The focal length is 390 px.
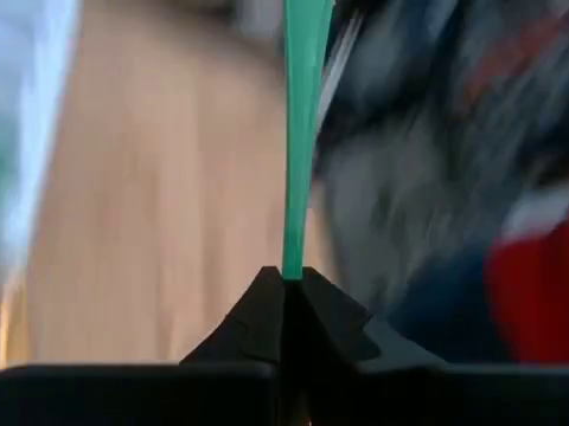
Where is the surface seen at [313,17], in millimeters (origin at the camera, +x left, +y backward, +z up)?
(-6, -83, 42)

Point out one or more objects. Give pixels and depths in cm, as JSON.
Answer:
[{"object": "slim green handle", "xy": [304, 130], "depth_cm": 9.0}]

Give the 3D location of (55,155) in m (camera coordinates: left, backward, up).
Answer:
(0.185, -0.297, 0.046)

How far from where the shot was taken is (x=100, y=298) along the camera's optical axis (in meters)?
0.280

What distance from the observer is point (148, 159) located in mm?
356

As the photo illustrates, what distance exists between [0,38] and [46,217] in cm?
15.2

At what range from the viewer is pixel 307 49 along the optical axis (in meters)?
0.085

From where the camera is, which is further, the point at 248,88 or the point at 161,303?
the point at 248,88

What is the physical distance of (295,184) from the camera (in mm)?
93

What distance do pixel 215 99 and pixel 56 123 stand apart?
0.611ft

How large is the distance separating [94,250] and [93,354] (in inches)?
3.07

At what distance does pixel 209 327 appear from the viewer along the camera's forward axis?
334 millimetres

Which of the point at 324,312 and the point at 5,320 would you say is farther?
the point at 5,320

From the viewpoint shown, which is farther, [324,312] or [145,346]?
[145,346]

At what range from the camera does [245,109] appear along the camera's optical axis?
0.480m

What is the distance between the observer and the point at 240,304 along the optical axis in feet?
0.255

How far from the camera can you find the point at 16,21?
0.311m

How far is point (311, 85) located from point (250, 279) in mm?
315
